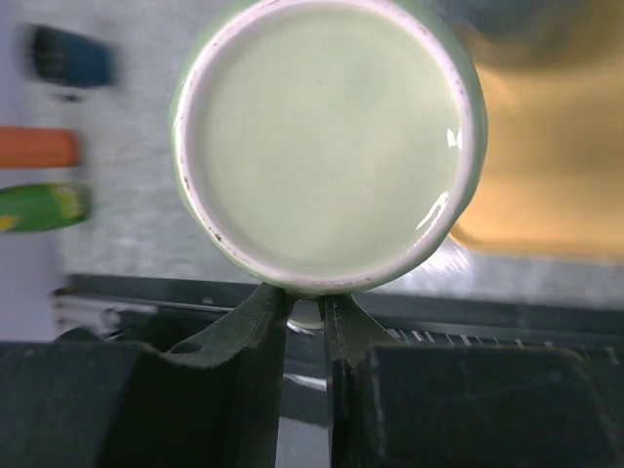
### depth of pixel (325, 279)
About 4 inches from the camera.

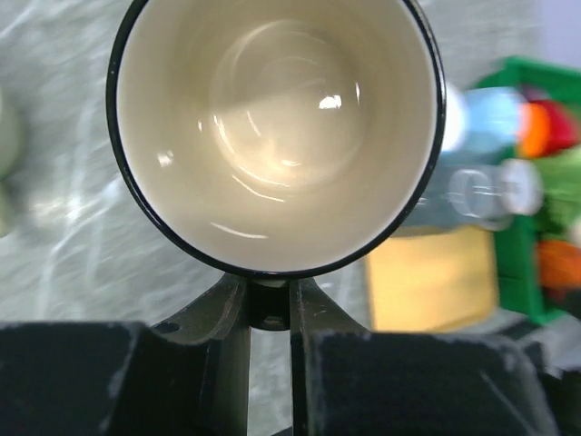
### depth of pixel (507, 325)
About 21 inches from the camera.

